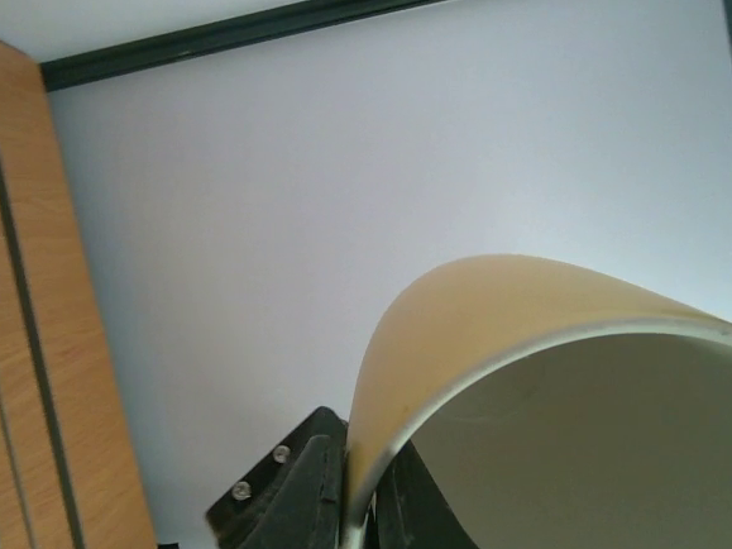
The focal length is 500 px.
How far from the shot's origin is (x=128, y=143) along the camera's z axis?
714mm

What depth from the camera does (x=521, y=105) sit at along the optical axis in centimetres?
70.7

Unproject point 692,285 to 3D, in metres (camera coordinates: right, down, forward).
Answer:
(0.468, 0.016, 0.718)

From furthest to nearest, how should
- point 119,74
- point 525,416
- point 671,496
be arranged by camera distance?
point 119,74 > point 525,416 > point 671,496

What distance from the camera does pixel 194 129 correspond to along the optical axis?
2.340 ft

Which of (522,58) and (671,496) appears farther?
(522,58)

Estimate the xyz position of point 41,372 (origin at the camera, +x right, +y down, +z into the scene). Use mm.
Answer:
(-367, 111, 540)

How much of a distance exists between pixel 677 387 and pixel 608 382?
17 millimetres

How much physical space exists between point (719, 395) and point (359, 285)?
62.6 cm

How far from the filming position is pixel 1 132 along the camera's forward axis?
22.01 inches

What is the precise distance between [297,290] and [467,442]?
0.593 meters

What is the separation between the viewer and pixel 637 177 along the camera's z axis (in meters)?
0.709

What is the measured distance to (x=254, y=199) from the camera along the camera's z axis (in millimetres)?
719

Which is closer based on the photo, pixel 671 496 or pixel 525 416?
pixel 671 496

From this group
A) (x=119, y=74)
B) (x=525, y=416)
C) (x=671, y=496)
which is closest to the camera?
(x=671, y=496)

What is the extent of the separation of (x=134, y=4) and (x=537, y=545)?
69.1cm

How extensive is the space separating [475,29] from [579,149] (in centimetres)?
22.3

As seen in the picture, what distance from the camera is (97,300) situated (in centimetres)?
72.6

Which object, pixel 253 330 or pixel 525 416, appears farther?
pixel 253 330

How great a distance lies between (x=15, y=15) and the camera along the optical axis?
1.836 ft

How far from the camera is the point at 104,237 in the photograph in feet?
2.365

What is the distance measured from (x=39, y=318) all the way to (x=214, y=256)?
241mm

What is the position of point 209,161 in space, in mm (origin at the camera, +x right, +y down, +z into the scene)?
(-229, -165, 716)
